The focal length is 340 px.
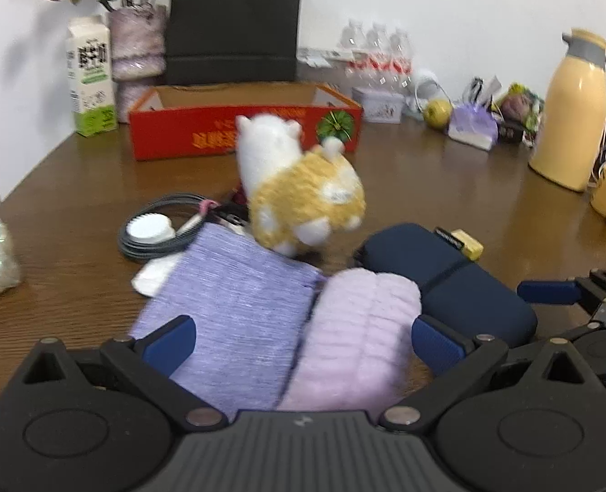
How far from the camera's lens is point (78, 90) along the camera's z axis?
46.5 centimetres

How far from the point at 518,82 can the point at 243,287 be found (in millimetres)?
1105

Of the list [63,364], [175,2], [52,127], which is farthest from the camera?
[52,127]

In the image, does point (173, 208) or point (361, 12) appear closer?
point (173, 208)

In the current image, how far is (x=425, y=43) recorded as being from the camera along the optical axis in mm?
725

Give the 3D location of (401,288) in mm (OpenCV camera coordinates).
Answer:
(52, 23, 174)

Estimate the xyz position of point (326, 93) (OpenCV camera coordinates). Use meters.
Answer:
(0.044, -0.282, 0.584)

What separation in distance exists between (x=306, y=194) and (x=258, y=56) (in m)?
0.512

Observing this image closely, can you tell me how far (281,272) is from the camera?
230 mm

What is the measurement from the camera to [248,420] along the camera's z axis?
0.059 meters

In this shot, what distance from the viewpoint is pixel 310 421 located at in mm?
59

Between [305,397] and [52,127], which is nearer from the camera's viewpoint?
[305,397]

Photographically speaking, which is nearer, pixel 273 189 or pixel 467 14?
pixel 273 189

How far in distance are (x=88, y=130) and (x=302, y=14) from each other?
519 mm

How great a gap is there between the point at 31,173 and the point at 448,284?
0.560 metres

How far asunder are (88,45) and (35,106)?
30.0 cm

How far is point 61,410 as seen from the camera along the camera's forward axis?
0.166ft

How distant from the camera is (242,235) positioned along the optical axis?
247 millimetres

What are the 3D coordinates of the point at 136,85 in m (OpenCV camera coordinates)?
(-0.323, -0.307, 0.545)

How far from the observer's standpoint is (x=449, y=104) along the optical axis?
66.5cm

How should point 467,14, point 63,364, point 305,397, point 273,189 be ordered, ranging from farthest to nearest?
point 467,14 > point 273,189 > point 305,397 > point 63,364

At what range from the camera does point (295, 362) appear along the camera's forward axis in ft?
0.576

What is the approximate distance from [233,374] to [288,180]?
4.65 inches
